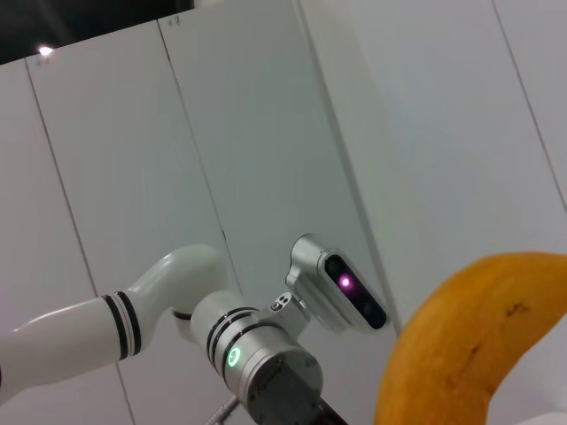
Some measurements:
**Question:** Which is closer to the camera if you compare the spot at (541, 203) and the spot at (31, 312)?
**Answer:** the spot at (541, 203)

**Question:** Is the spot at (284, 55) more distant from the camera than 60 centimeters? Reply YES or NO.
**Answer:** YES

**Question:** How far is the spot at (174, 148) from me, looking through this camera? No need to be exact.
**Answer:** approximately 141 centimeters

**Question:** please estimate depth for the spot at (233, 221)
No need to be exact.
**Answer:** approximately 142 centimeters

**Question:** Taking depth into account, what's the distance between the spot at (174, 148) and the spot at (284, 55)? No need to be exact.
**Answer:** approximately 38 centimeters

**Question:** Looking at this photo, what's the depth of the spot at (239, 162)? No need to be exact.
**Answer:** approximately 142 centimeters

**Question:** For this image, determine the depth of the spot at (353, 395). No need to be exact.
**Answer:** approximately 140 centimeters

